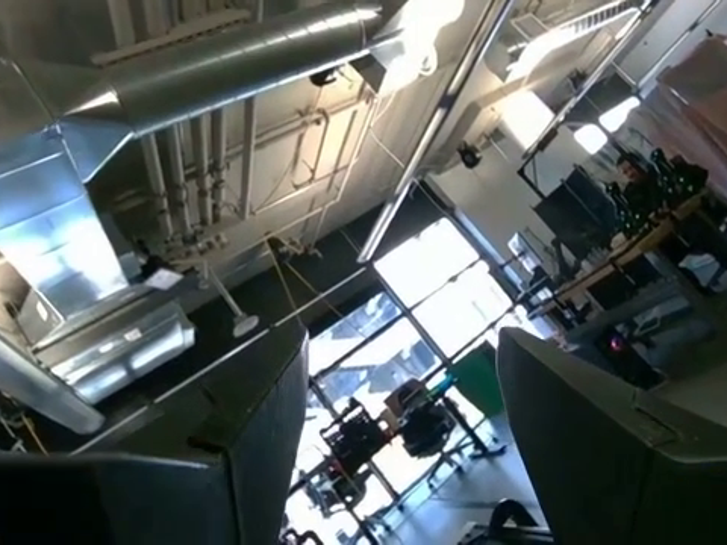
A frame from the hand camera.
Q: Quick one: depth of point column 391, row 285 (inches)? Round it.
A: 180
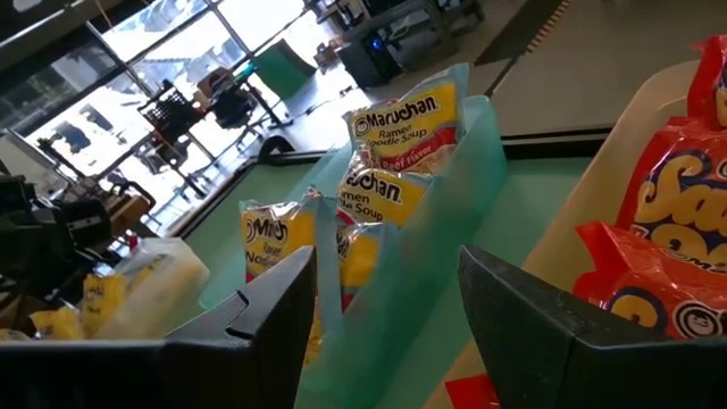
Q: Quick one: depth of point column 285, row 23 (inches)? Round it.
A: 158
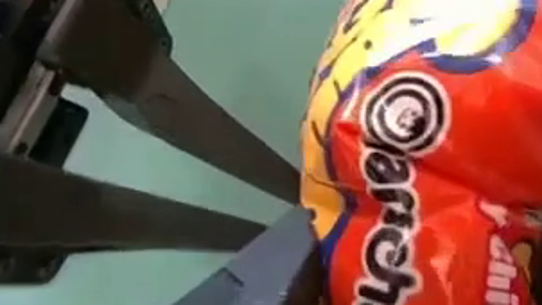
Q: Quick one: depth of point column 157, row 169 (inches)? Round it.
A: 11
